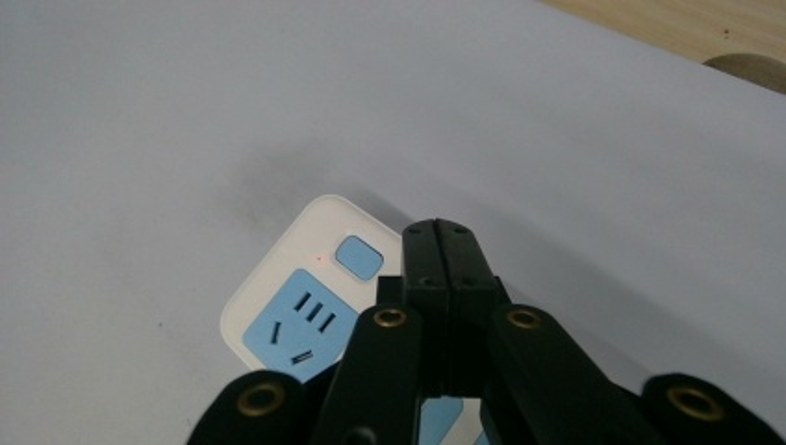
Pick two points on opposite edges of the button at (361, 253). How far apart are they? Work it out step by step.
Actual size ≈ 1.2 cm
Edges: (347, 270), (369, 245)
Apparent size = √((369 - 347)² + (270 - 245)²) = 33 px
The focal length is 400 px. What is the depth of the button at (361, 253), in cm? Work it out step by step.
Distance = focal length · actual size / apparent size = 400 · 1.2 / 33 = 14.5 cm
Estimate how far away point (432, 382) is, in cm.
7.9
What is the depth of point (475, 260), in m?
0.086
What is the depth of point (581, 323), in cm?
15.1
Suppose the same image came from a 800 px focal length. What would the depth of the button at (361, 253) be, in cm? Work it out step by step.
Distance = focal length · actual size / apparent size = 800 · 1.2 / 33 = 29.1 cm
